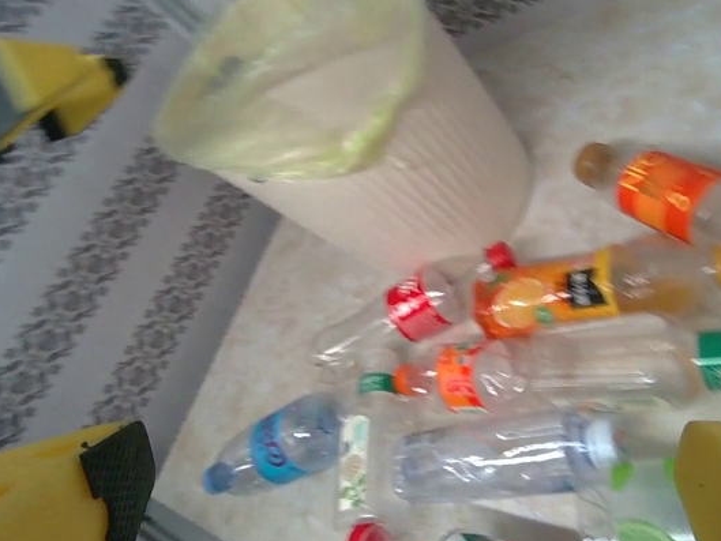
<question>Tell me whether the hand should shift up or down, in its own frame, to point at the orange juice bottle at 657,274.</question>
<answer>down</answer>
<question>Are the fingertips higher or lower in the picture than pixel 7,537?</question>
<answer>higher</answer>
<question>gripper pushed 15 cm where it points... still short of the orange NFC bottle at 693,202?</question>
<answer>yep</answer>
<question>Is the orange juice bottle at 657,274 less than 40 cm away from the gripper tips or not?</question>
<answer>yep</answer>
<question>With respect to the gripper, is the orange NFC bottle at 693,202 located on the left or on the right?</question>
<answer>right</answer>
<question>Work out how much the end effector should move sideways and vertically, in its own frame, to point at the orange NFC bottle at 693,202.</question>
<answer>19.5 cm to the right; 6.0 cm down</answer>
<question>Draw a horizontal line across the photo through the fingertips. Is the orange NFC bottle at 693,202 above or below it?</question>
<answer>above</answer>
